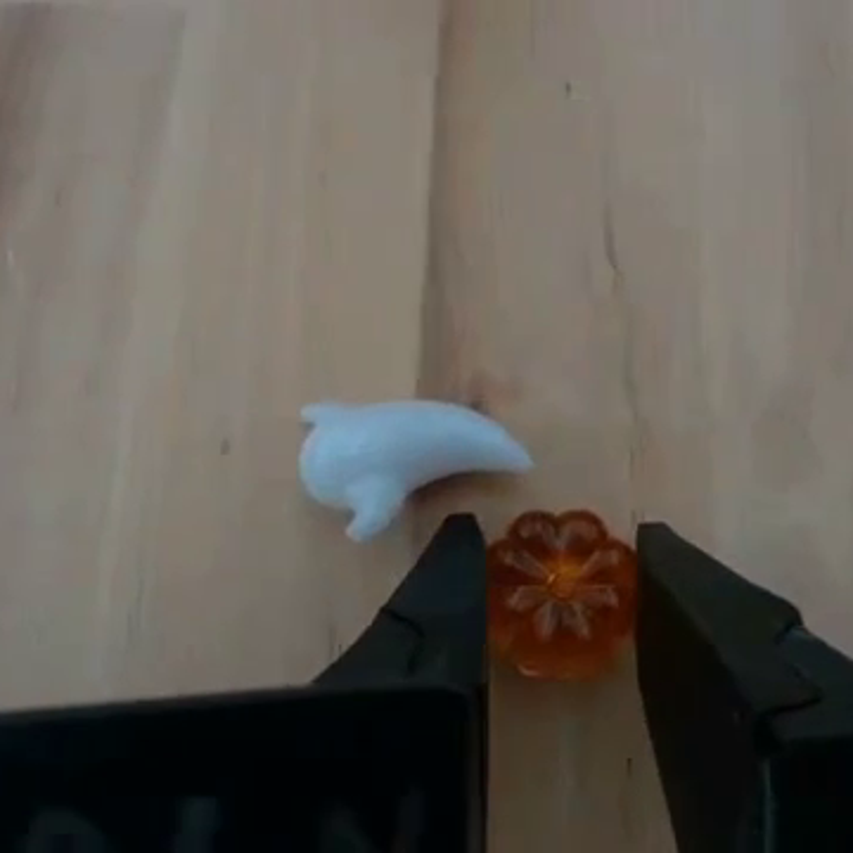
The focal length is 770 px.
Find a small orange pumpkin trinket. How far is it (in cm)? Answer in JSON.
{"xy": [562, 591], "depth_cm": 10.5}
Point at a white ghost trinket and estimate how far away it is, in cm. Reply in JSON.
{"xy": [399, 451], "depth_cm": 11.2}
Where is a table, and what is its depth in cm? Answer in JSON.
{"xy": [835, 356], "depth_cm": 13.0}
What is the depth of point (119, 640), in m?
0.11
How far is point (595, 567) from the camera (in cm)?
10.7
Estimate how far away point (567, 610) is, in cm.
10.4
